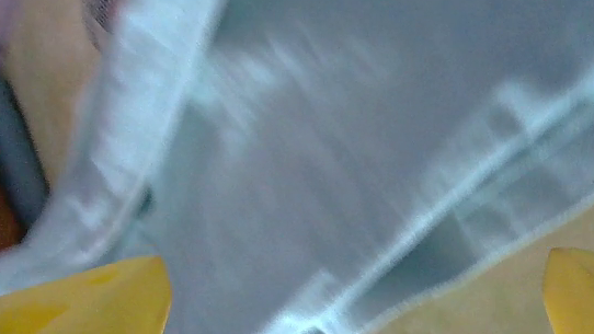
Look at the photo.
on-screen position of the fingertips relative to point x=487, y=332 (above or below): Above.
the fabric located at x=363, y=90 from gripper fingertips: 12.4 centimetres.
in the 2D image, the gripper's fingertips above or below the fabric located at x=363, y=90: Below.
